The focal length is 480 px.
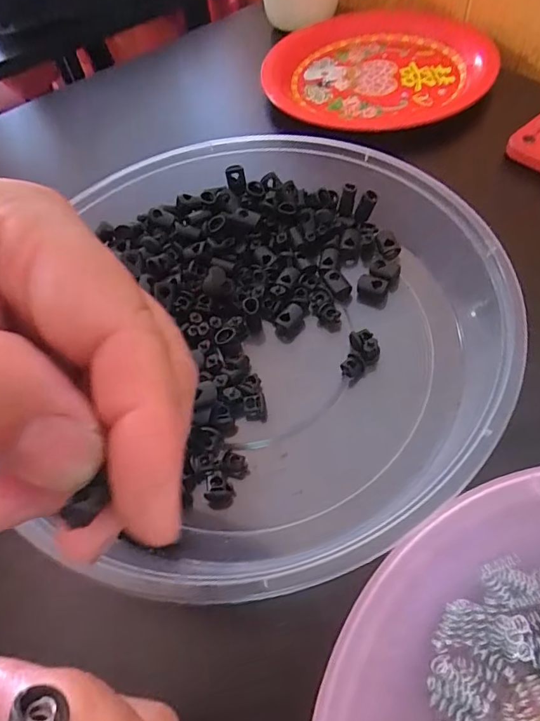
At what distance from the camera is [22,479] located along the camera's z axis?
95mm

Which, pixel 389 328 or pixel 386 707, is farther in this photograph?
pixel 389 328

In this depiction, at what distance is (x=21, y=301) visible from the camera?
0.319ft

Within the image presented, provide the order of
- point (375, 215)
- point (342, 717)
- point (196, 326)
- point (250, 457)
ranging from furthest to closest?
point (375, 215) > point (196, 326) > point (250, 457) > point (342, 717)

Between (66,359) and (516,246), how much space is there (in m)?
0.435

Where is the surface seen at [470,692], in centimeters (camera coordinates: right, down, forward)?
(6.2, 10.3, 14.8)

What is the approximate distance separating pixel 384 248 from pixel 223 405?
0.394 feet

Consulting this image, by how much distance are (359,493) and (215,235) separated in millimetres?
153

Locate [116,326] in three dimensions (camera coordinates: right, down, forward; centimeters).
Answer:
(-3.0, -0.7, 9.3)

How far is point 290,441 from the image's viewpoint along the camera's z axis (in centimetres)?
20.9

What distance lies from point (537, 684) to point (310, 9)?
48.0cm

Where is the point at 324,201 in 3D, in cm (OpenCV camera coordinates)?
(3.0, -8.7, 26.1)

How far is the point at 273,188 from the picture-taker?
0.887ft

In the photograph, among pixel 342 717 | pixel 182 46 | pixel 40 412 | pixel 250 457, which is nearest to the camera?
pixel 40 412

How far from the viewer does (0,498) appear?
10.5 cm

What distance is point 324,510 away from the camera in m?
0.190

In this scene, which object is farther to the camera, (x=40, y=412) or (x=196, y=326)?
(x=196, y=326)

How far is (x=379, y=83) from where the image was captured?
347 mm

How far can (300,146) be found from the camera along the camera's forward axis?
0.261 meters

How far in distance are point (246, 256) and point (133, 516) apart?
0.189 metres

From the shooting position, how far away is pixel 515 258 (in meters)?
0.438

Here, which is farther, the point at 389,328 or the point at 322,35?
the point at 322,35

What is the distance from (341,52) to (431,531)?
1.226 ft
